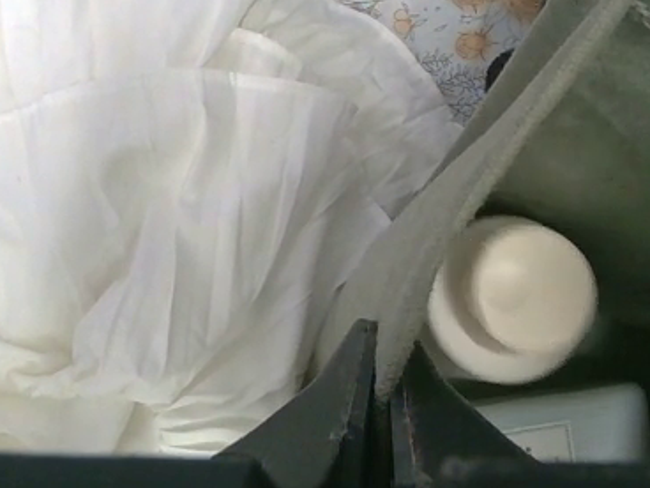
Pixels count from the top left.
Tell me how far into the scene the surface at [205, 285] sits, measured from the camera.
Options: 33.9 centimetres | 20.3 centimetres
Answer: 33.9 centimetres
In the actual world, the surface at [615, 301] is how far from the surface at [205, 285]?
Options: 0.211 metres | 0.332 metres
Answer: 0.211 metres
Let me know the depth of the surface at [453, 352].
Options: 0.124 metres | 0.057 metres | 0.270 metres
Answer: 0.270 metres
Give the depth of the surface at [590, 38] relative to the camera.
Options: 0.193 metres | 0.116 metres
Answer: 0.116 metres
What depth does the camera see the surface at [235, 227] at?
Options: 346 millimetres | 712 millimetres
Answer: 346 millimetres
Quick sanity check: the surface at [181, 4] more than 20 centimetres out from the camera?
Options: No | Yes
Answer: Yes
